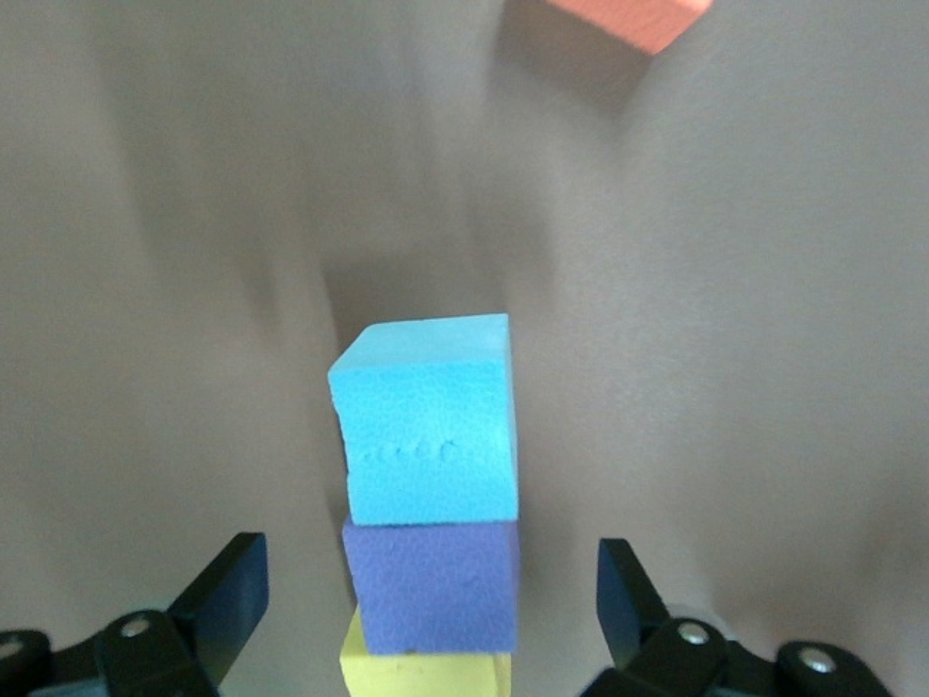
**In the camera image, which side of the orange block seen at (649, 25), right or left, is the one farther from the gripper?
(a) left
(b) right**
(b) right

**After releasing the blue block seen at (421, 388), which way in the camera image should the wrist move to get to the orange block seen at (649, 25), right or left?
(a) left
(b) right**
(b) right

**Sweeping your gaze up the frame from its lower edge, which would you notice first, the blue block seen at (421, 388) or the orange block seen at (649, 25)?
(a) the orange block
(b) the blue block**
(b) the blue block

